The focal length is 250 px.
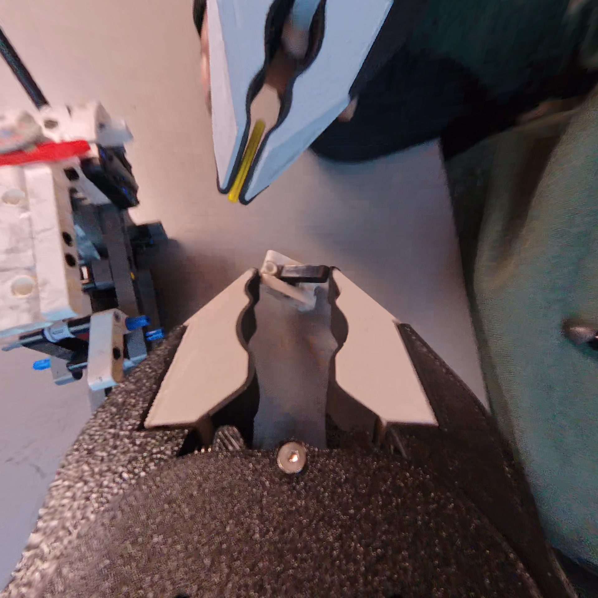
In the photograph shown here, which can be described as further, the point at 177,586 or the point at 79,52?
the point at 79,52

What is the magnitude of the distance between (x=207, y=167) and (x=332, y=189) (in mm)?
101

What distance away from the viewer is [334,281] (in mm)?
124

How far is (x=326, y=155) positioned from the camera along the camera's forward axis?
8.17 inches

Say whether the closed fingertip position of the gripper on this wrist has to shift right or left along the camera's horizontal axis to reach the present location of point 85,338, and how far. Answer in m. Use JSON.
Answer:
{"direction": "left", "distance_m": 0.098}

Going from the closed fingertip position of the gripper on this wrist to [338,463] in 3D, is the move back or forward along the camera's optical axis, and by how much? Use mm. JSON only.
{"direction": "back", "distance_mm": 101}

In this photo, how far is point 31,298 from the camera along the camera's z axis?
79 mm

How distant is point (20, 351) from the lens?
149 mm

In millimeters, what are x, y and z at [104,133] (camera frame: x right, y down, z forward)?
(-98, -83, 126)

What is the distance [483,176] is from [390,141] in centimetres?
7.9

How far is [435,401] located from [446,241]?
0.17m

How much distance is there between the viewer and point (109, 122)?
127 mm

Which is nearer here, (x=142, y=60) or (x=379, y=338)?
(x=379, y=338)

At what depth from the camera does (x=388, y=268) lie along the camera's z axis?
0.19 meters

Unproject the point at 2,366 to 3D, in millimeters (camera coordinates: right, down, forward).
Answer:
(-173, 39, 147)

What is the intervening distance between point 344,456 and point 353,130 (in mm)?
225

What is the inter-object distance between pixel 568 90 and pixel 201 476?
0.40 m

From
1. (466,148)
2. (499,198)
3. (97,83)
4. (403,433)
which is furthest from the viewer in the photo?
(466,148)

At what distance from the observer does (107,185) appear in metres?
0.12

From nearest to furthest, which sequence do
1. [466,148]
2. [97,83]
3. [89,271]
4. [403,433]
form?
[403,433] < [89,271] < [97,83] < [466,148]

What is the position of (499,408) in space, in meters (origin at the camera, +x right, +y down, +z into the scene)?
(0.128, 0.070, 0.160)

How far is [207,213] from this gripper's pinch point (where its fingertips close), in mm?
92

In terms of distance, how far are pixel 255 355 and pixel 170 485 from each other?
115 millimetres

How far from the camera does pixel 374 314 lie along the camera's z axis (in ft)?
0.33

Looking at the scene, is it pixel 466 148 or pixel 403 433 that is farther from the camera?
pixel 466 148

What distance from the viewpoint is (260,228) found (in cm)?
18.9

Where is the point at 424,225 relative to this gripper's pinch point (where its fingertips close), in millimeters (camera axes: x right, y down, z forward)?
(101, -45, 50)
